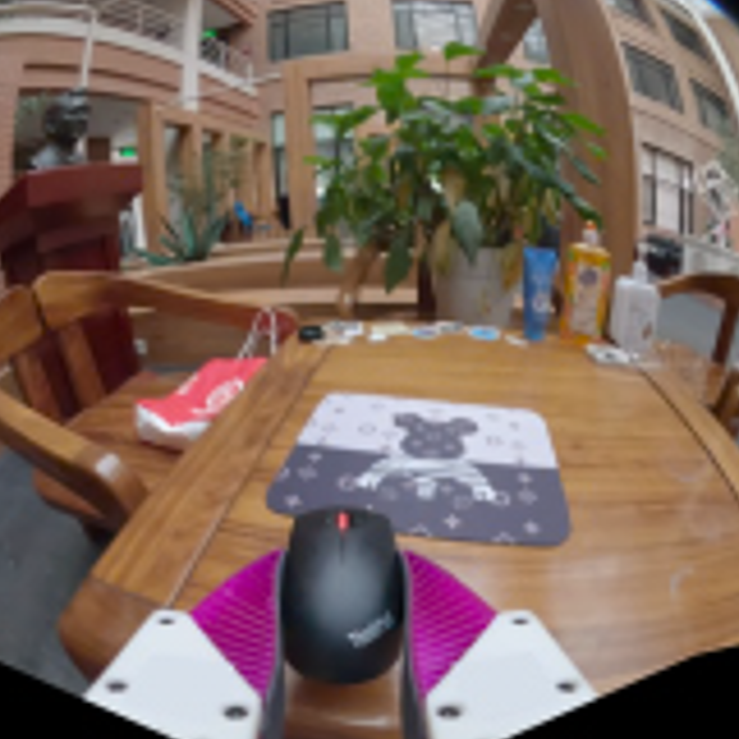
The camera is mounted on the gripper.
Query: Work out how far pixel (291,291) is from the camera's viewpoint. Tell me briefly.
Result: Somewhere near 197.4 cm.
Query: Work out how far pixel (543,176) is from the camera's viewpoint. Tell me briefly.
Result: Somewhere near 82.9 cm.
Query: Work out how far pixel (80,507) is from the camera's viewpoint. Tell me briefly.
Result: Somewhere near 50.8 cm.
Query: Work out how far pixel (208,644) is from the camera's viewpoint. Tell me briefly.
Result: Somewhere near 7.9 cm.
Query: Work out how far pixel (135,190) is from the camera's viewpoint. Tell me briefly.
Result: Somewhere near 132.8 cm.
Query: Work out how far pixel (364,346) is from the camera's viewpoint. Tell me briefly.
Result: Somewhere near 62.9 cm.
